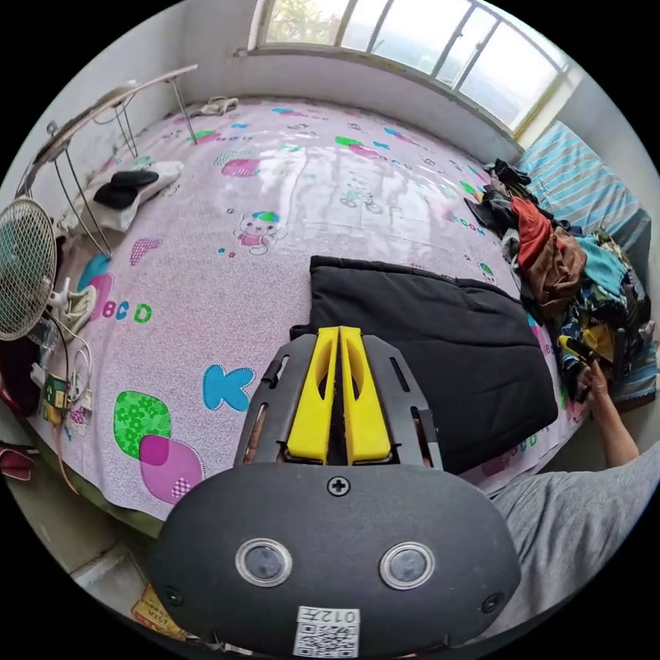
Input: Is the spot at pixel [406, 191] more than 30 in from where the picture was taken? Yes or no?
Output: No
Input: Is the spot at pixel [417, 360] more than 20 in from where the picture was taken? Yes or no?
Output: No
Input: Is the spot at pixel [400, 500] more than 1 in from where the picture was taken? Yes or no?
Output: Yes
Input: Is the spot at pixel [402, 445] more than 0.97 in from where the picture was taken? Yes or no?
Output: Yes
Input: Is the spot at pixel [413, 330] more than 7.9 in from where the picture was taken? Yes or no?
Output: Yes
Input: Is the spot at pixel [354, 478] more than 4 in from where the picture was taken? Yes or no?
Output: No
